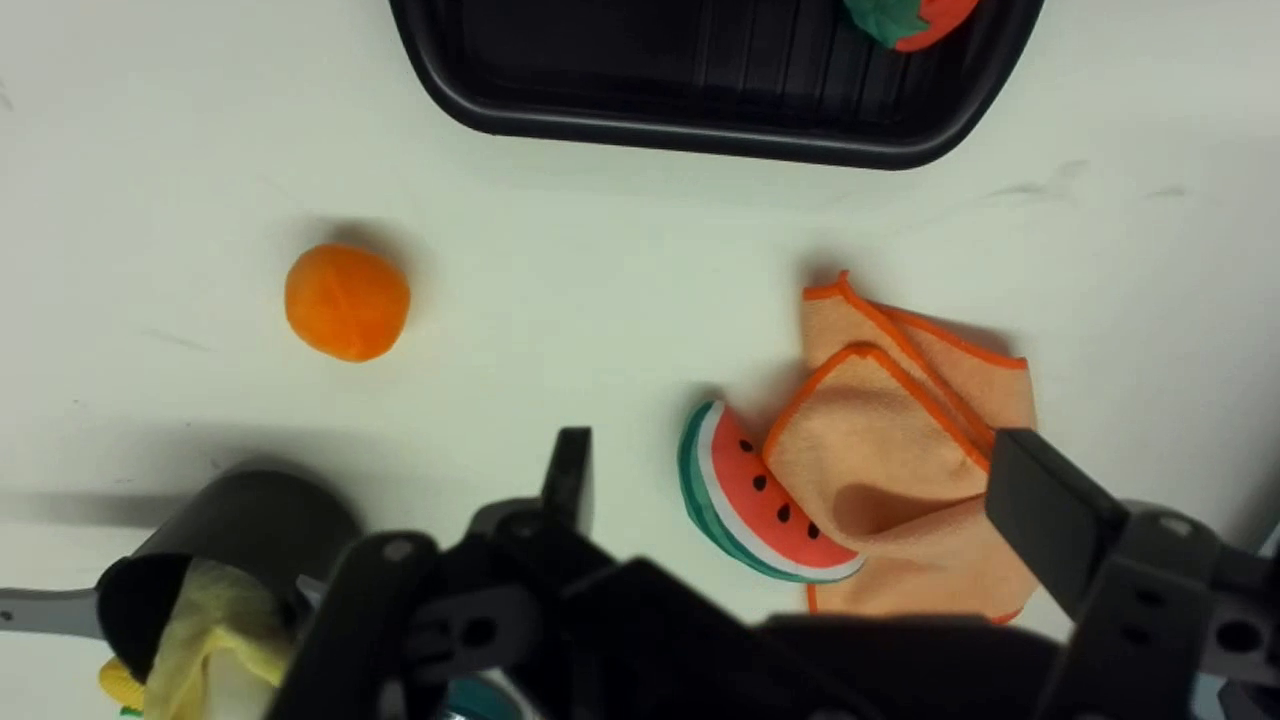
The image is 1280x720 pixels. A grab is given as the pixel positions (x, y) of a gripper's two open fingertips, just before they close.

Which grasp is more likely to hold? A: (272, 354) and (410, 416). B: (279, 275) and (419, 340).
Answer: B

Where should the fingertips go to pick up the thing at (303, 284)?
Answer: [[288, 234], [422, 342]]

